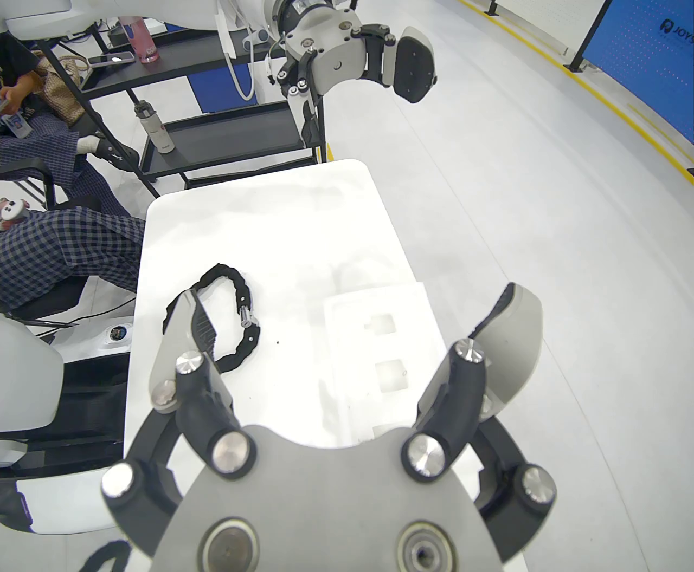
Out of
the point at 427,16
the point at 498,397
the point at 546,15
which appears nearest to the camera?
the point at 498,397

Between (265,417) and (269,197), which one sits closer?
(265,417)

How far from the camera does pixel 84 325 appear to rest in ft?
2.597

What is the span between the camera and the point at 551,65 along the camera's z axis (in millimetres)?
2227

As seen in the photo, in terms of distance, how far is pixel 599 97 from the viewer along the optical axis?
1957mm

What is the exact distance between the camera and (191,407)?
7.3 centimetres

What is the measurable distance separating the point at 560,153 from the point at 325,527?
7.717ft

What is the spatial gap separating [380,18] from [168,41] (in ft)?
9.427

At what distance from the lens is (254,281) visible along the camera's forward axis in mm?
561

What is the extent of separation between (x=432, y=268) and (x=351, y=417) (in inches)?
38.03

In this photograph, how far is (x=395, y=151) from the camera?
65.17 inches

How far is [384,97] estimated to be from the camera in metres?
1.953

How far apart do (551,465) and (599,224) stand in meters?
1.292

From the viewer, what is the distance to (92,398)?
28.79 inches

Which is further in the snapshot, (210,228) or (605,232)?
(605,232)

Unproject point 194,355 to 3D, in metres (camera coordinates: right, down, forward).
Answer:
(-0.050, 0.028, 0.089)

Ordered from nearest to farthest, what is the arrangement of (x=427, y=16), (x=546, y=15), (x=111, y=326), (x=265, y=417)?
(x=265, y=417) < (x=111, y=326) < (x=546, y=15) < (x=427, y=16)

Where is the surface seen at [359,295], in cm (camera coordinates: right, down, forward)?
(4.1, 3.8, 50.0)

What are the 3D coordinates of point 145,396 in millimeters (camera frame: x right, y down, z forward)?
(-353, 223, 462)

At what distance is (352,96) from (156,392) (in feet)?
7.827

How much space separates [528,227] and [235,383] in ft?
5.138

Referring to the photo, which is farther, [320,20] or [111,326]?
[111,326]

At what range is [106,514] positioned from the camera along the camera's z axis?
589 millimetres
